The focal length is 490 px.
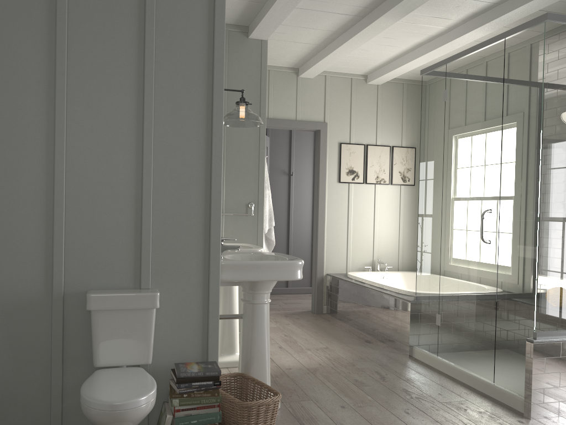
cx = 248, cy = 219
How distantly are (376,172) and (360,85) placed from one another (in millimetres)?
1029

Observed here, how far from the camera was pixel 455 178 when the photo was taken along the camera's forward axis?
3.59 meters

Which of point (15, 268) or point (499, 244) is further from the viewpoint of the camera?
point (499, 244)

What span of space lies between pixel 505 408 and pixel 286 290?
13.2 ft

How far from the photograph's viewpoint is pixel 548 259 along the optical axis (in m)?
2.89

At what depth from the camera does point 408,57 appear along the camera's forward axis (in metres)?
4.89

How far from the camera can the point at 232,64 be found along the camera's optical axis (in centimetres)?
427

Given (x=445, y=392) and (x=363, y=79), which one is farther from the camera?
(x=363, y=79)

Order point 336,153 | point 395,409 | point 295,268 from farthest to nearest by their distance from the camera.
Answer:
point 336,153
point 395,409
point 295,268

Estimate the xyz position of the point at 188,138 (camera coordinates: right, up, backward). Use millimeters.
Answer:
(-298, 407, -2425)

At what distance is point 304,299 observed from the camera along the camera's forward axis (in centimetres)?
652

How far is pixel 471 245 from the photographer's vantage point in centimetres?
341

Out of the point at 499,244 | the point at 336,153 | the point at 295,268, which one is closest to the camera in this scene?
the point at 295,268

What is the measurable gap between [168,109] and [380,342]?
121 inches

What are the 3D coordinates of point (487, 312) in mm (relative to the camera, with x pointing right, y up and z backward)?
(1590, -613, -3252)

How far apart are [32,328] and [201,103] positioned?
1340 millimetres

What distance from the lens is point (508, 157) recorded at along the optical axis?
3096 mm

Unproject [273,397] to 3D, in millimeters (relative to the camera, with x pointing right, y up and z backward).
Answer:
(128, -915, -2522)

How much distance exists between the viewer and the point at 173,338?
243 cm

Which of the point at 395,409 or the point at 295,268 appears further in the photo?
the point at 395,409

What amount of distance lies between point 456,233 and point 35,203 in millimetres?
2829

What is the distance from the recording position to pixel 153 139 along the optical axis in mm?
2381

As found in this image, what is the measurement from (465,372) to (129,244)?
253cm
